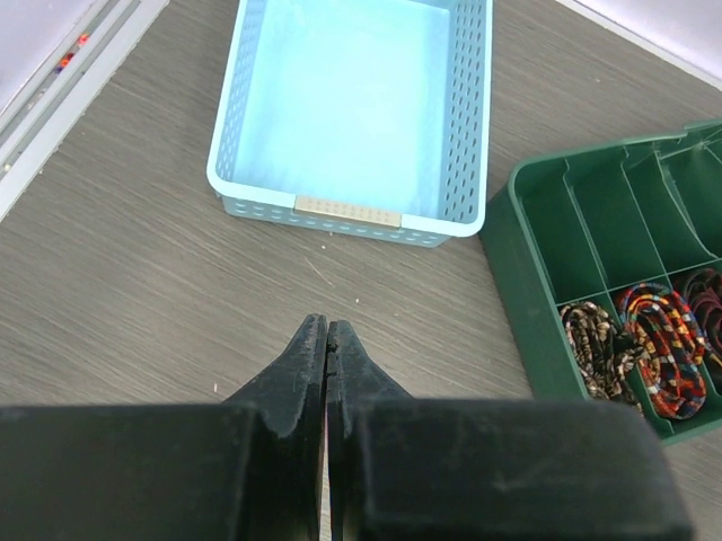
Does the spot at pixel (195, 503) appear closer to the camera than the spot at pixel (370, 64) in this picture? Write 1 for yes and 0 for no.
1
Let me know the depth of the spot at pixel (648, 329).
About 40.8 cm from the camera.
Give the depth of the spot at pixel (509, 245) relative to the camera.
It's roughly 41.0 cm from the lens.
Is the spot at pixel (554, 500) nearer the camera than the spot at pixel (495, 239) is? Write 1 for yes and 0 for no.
1
